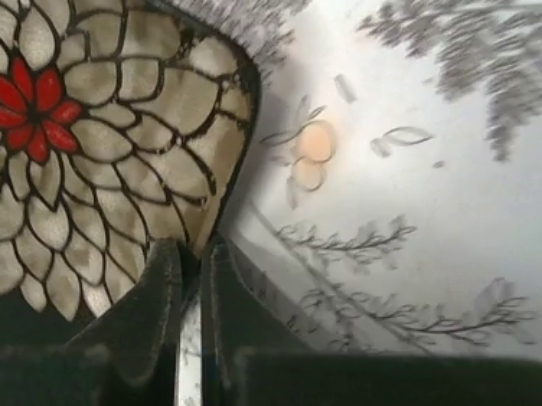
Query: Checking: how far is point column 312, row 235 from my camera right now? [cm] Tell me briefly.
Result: In this image, the depth of point column 312, row 235 is roughly 13.5cm.
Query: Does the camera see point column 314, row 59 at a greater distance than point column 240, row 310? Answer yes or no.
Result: yes
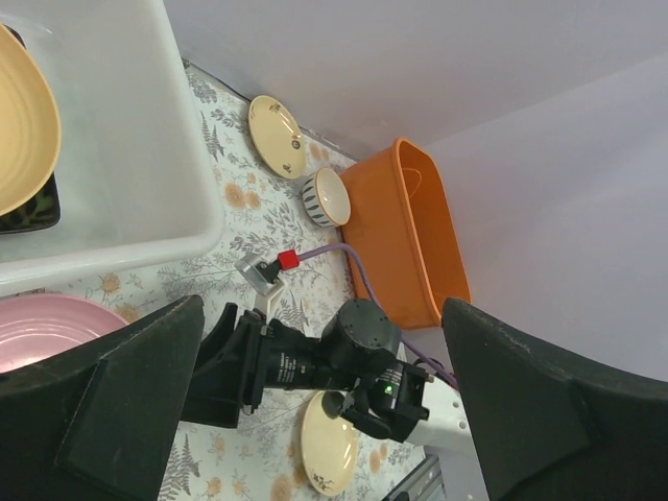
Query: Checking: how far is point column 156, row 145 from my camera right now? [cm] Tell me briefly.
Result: In this image, the depth of point column 156, row 145 is roughly 39.8cm.
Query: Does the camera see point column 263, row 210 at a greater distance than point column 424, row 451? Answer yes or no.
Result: no
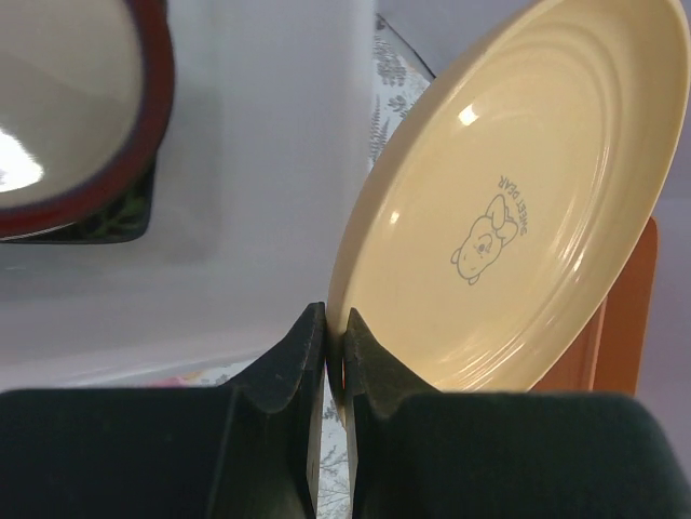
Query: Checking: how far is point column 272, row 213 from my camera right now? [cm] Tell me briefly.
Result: In this image, the depth of point column 272, row 213 is roughly 37.3cm.
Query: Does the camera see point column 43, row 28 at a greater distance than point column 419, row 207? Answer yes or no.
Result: yes
